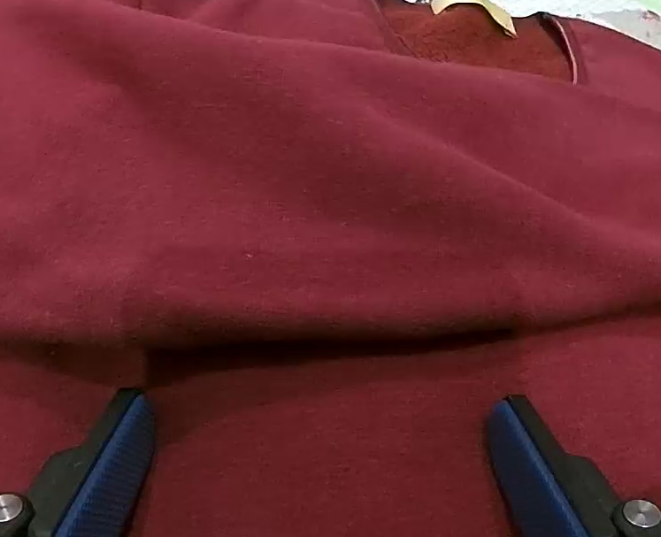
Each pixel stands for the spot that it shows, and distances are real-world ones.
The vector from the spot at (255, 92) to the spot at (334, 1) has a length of 124 mm.
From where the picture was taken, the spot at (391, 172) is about 127 mm away.
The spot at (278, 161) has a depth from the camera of 127 mm.
